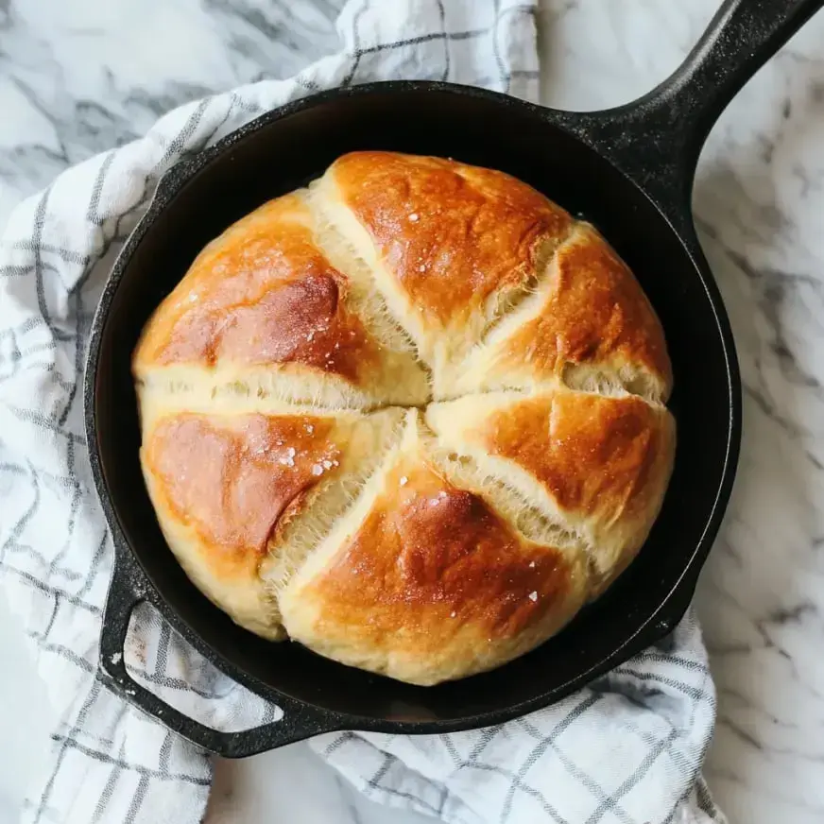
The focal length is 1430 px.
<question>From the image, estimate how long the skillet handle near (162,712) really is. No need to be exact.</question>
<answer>0.08 metres</answer>
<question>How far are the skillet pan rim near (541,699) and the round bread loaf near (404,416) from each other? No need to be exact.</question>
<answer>0.12 metres</answer>
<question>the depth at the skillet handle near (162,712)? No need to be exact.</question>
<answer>0.55 metres</answer>
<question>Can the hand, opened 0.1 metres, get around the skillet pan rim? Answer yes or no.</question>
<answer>no</answer>
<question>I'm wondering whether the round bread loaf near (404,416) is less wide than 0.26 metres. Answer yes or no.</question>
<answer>yes</answer>
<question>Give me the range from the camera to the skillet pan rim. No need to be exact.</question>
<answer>0.56 metres</answer>
